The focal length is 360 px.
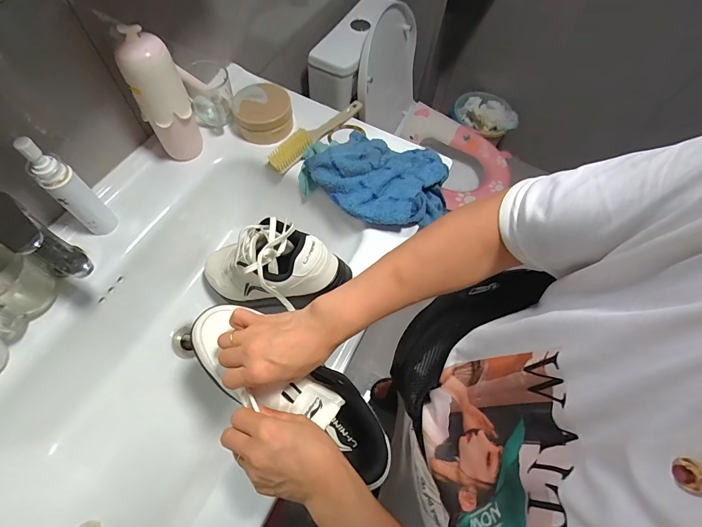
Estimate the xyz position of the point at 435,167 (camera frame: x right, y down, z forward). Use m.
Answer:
(0.141, -0.160, 0.608)

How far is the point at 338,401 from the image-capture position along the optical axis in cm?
40.1

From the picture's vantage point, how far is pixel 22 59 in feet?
2.19

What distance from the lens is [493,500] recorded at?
274mm

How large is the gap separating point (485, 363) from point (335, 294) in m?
0.15

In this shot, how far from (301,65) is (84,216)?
2.490ft

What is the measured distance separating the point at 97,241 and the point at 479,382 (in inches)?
22.83

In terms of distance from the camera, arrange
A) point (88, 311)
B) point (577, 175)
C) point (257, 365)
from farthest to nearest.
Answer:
point (88, 311) → point (257, 365) → point (577, 175)

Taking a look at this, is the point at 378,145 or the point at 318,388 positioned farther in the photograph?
the point at 378,145

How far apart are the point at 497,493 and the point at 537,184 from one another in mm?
244

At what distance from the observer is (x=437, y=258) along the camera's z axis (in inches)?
13.06

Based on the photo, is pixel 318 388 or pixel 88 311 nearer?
pixel 318 388

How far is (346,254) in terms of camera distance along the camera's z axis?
2.180ft

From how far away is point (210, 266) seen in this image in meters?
0.63

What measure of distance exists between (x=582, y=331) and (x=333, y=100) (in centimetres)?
98.5

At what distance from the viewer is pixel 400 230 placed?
604 millimetres

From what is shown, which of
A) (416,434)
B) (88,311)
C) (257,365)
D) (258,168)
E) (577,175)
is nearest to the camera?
(577,175)

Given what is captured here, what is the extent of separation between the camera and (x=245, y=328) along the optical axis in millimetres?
386

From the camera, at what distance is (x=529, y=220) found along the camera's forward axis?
291 mm

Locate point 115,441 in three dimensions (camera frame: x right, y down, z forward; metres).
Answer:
(-0.362, 0.273, 0.559)

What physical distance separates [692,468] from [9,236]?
59.0 cm

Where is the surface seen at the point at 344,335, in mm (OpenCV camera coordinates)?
(-6, 70, 352)

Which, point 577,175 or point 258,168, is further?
point 258,168
